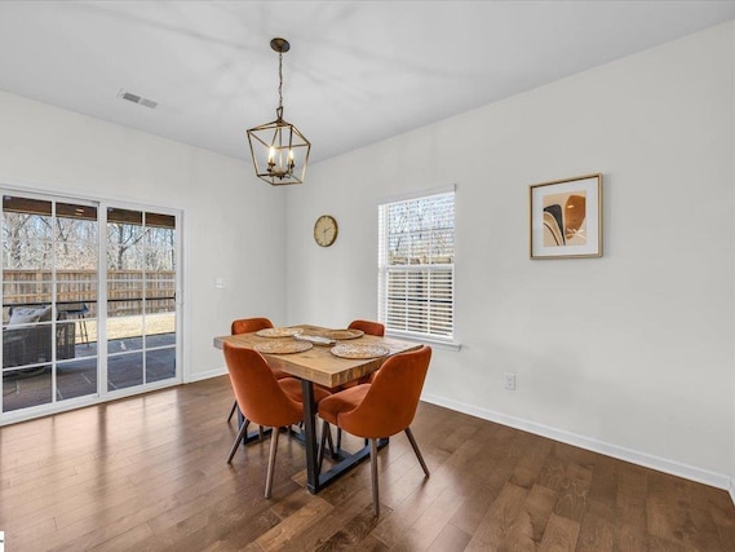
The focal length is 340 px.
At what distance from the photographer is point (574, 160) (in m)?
2.62

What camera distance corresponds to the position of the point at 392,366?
5.75ft

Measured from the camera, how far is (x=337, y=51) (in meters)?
2.29

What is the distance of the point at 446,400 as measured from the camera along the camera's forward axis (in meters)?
3.31

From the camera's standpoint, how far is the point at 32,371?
2.91 metres

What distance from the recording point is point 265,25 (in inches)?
80.1

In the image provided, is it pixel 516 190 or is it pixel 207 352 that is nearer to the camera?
pixel 516 190

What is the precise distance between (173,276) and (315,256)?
172cm

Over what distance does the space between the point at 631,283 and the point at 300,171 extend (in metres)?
3.85

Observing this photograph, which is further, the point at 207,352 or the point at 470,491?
the point at 207,352

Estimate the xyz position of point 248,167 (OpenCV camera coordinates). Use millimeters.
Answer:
(-1592, -1442, 4417)

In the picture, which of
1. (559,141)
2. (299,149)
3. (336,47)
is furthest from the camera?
(299,149)

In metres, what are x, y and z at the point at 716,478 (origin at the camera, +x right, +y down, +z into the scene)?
(2.11, 1.24, 2.14)

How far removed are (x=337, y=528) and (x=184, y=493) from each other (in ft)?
3.12

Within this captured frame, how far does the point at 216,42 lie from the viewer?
7.13ft

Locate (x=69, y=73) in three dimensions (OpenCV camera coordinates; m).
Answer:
(-2.27, -1.54, 2.46)

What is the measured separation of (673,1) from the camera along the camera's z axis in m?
1.96

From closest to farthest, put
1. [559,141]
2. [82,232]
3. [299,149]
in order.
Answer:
1. [559,141]
2. [82,232]
3. [299,149]

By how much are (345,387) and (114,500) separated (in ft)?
5.00

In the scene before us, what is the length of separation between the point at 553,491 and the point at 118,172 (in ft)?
14.9

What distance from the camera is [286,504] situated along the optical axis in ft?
6.10

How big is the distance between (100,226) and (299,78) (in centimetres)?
249
